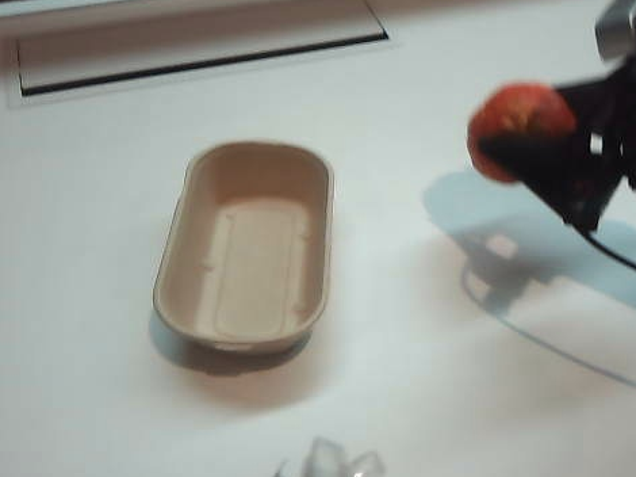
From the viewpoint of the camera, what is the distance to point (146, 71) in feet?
2.07

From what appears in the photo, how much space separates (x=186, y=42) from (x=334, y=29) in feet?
0.52

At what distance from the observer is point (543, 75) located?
0.65 metres

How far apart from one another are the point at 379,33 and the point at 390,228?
0.28 m

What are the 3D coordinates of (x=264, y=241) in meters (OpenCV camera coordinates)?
(-0.043, 0.003, 0.496)

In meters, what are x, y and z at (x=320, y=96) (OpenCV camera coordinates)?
(0.002, -0.139, 0.614)

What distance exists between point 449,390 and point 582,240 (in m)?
0.19

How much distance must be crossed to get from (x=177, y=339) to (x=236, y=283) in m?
0.06

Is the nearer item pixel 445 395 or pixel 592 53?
pixel 445 395

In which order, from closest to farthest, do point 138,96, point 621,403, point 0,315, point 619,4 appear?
point 619,4 → point 621,403 → point 0,315 → point 138,96

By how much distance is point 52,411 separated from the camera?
406mm

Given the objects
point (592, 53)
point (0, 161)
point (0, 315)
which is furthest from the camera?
point (592, 53)

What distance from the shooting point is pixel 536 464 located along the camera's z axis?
0.38m

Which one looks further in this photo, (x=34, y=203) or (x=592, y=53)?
(x=592, y=53)

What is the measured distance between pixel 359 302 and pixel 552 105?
0.633 ft

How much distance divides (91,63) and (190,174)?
0.792 ft

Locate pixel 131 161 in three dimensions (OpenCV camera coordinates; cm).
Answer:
(-16.1, -6.6, 55.1)

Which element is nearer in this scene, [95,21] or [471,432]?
[471,432]

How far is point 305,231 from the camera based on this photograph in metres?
0.50

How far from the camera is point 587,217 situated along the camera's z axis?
35.7 cm

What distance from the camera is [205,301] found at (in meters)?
0.46

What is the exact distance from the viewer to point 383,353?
43.4cm

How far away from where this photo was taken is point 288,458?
38.6 centimetres
